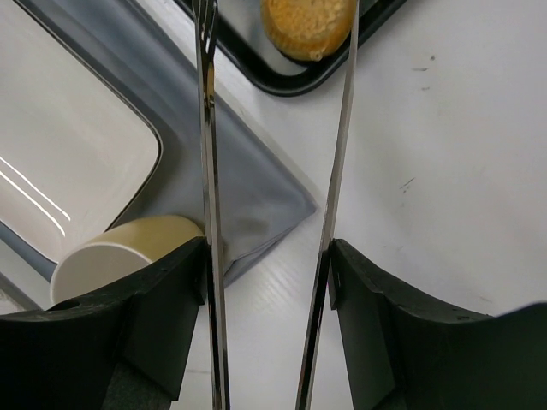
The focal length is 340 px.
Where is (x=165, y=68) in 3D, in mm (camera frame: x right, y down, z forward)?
(-81, -103, 251)

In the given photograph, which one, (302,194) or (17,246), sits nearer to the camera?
(302,194)

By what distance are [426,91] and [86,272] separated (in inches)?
10.42

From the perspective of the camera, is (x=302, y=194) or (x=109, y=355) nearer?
(x=109, y=355)

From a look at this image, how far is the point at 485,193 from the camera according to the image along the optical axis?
10.22 inches

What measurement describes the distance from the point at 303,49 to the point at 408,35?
83mm

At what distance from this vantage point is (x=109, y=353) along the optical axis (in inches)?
2.72

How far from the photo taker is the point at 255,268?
29.9 cm

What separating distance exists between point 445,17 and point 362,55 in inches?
2.45

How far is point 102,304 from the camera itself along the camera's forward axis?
0.253 ft

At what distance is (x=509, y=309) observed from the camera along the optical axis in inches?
11.05

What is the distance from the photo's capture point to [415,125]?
0.254 m

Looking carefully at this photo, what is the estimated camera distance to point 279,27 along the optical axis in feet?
0.705

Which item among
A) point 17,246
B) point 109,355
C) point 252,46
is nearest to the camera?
point 109,355

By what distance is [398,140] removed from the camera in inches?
10.16

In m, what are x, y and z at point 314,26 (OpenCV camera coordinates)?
(0.026, -0.114, 0.211)

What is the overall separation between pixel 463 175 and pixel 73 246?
0.325m

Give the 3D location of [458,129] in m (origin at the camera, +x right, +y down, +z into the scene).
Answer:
(0.141, -0.057, 0.251)

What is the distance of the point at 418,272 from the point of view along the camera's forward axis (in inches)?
11.12

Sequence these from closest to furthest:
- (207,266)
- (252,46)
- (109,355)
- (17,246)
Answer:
(109,355) → (207,266) → (252,46) → (17,246)

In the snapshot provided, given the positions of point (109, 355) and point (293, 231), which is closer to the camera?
point (109, 355)

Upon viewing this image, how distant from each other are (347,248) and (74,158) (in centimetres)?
24.8

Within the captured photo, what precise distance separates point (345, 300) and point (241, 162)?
0.553 ft
